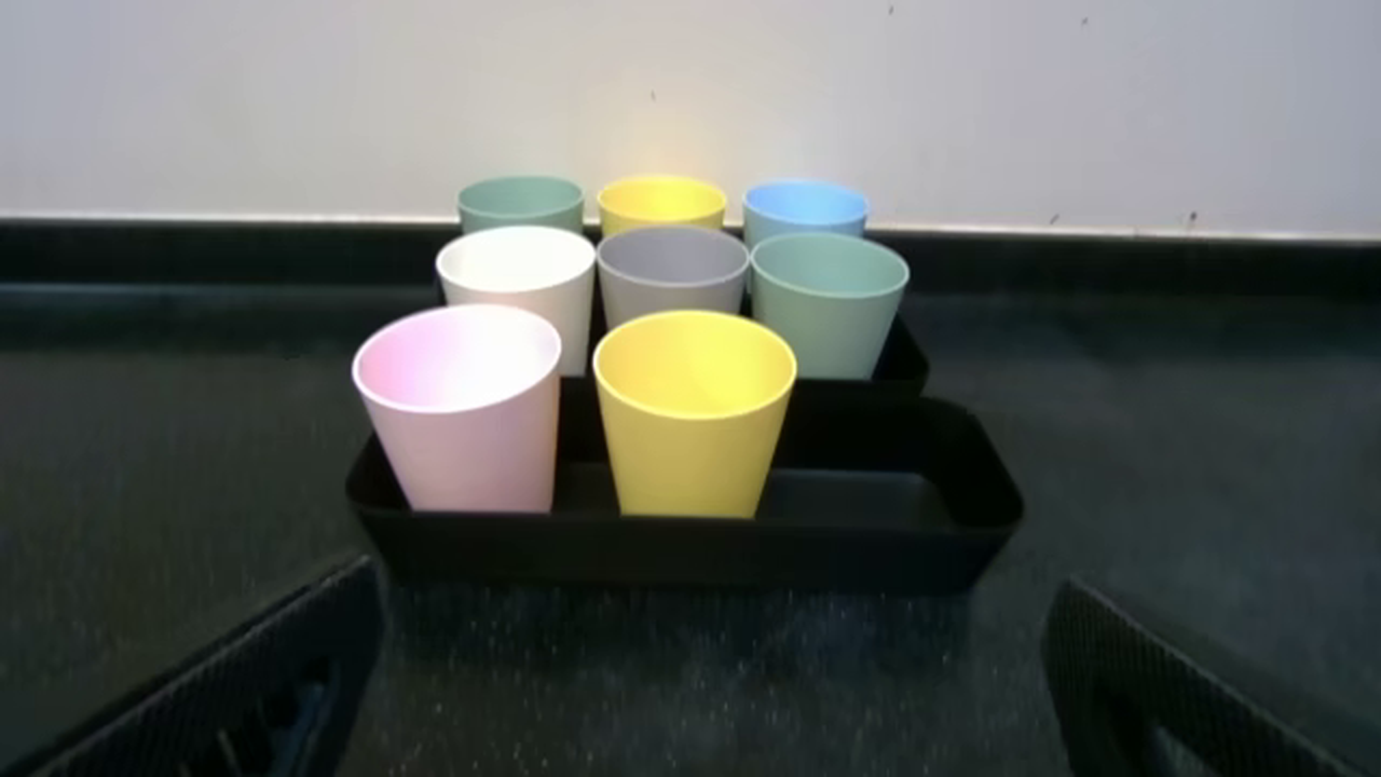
1. What does the pink cup at (458, 380) measure across (millimeters)? A rough figure will do. Answer in JSON.
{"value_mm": 66}
2. What would you say the width of the yellow cup at (693, 365) is (millimeters)? A rough figure will do. Answer in JSON.
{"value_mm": 62}
